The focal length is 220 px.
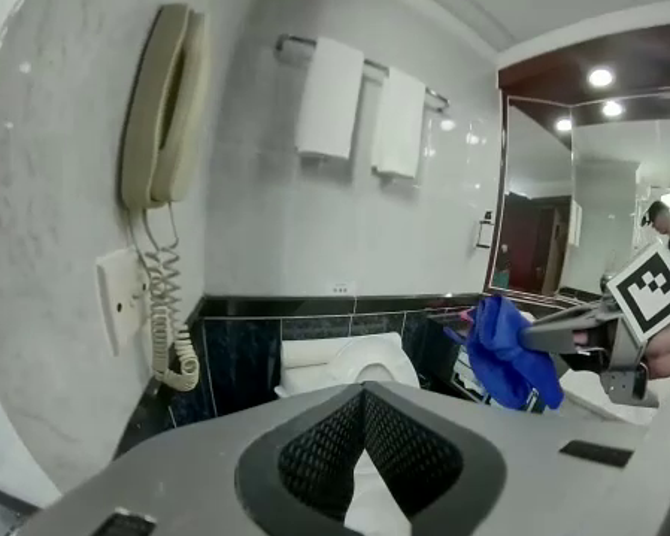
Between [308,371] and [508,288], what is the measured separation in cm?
100.1

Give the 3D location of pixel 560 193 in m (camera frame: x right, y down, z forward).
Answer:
(1.102, -0.382, 0.767)

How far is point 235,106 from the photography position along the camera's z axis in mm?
515

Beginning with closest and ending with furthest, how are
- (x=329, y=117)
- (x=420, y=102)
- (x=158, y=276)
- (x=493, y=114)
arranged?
(x=158, y=276), (x=329, y=117), (x=420, y=102), (x=493, y=114)

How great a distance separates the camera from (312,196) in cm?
63.5

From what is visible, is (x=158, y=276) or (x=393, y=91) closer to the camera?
(x=158, y=276)

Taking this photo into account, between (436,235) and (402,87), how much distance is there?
20.99 inches

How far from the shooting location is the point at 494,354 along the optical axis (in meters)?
0.230

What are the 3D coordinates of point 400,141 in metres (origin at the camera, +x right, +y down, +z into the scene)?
(0.185, -0.374, 0.590)

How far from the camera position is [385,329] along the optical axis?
812 millimetres

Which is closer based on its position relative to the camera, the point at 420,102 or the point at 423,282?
the point at 420,102

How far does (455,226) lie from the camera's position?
32.83 inches

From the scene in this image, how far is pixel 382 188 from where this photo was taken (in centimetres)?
69.9

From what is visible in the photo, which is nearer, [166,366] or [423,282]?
[166,366]

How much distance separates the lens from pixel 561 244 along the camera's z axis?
0.786 m

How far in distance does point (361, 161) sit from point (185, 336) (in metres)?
0.642

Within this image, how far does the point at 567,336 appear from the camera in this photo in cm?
15.4

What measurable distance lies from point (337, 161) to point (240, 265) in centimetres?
40.7

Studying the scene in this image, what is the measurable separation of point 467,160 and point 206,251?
1011mm

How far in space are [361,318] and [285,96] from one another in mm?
737

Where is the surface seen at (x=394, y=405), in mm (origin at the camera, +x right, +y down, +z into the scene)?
(23, 56, 80)

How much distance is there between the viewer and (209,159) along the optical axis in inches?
20.32

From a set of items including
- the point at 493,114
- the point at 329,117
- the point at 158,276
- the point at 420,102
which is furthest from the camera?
the point at 493,114
